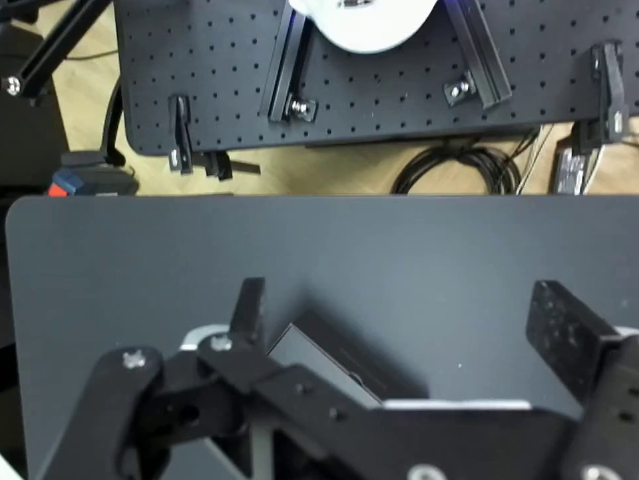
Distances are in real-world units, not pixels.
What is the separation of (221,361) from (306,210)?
1.735 ft

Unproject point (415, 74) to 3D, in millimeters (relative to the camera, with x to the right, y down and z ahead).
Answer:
(91, -156, 463)

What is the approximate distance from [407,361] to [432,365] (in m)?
0.030

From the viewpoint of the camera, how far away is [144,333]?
0.720 metres

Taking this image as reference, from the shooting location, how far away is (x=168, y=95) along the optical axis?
543 millimetres

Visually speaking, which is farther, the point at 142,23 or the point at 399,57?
the point at 142,23

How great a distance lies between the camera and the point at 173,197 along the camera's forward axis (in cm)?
68.3

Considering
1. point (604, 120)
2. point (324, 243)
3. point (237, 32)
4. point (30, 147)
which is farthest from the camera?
point (30, 147)

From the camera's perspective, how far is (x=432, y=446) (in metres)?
0.080

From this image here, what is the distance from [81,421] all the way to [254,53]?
47.8 cm

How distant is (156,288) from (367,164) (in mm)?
434

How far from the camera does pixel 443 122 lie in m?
0.461

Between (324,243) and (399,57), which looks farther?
(324,243)

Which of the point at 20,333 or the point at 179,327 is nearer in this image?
the point at 179,327

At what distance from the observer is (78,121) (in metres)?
1.213

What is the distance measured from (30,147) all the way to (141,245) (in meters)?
0.734

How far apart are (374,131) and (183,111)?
212 millimetres

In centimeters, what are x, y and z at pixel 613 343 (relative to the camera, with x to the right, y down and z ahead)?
(7.4, 2.6, 12.5)

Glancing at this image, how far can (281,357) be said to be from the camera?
0.589 m

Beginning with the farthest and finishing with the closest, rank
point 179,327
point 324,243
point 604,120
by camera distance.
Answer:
point 179,327 → point 324,243 → point 604,120

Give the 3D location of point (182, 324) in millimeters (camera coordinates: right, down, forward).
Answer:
(-199, 122, 701)

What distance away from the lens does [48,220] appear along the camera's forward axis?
0.743 metres

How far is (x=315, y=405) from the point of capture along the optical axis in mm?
87
